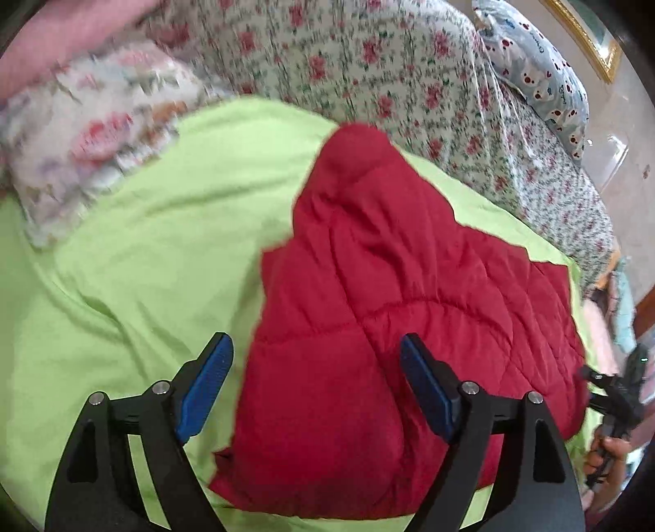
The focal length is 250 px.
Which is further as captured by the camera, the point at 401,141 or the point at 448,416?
the point at 401,141

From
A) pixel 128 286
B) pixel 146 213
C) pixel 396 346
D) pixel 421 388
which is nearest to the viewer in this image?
pixel 421 388

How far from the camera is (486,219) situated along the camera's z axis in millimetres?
482

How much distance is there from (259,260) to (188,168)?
163 millimetres

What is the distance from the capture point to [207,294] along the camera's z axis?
20.5 cm

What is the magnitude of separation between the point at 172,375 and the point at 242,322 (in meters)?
0.074

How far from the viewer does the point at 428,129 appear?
16.48 inches

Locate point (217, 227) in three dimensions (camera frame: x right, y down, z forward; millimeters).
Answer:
(-103, -43, 251)

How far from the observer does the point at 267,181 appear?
307 mm

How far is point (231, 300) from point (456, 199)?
47.4 cm

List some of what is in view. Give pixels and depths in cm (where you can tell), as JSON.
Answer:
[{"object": "green blanket", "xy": [143, 266], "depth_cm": 19.6}, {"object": "red jacket", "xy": [393, 327]}]

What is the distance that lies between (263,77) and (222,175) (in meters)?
0.248

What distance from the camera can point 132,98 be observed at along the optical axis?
22.1 cm

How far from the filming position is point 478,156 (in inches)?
17.20

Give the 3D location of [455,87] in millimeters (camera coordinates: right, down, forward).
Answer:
(265, -344, 334)

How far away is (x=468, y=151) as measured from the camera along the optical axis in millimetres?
435

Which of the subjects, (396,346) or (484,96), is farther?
(484,96)

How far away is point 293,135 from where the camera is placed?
362 millimetres
